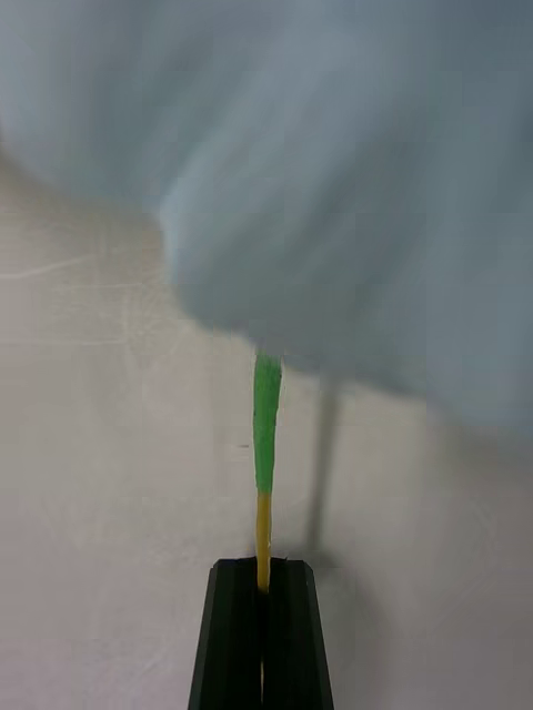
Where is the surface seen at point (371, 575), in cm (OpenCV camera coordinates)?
(2.7, 5.5, 10.9)

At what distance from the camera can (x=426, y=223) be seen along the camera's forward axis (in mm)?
91

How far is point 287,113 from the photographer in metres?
0.089

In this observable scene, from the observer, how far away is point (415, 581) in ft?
0.352

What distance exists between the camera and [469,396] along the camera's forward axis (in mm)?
92

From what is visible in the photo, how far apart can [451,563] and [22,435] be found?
0.379ft

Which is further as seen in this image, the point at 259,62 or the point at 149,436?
the point at 149,436

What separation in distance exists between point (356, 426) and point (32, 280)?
0.294ft

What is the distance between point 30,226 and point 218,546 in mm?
95

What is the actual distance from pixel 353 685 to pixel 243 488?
60 mm

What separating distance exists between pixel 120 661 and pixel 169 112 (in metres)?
0.144

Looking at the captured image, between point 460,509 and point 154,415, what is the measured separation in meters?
0.078

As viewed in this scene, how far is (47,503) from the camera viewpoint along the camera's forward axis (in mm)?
119

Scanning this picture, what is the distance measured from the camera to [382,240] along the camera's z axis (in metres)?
0.092

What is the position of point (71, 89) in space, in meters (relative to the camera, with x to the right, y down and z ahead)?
(-0.040, -0.056, 0.090)

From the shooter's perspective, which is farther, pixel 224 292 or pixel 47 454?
pixel 47 454

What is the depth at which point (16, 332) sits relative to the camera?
11.4cm

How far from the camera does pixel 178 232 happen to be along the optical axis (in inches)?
3.65

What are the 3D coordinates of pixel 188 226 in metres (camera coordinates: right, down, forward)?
(-0.016, -0.027, 0.092)

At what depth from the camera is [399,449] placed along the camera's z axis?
0.104m

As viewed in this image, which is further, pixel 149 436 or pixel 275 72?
pixel 149 436
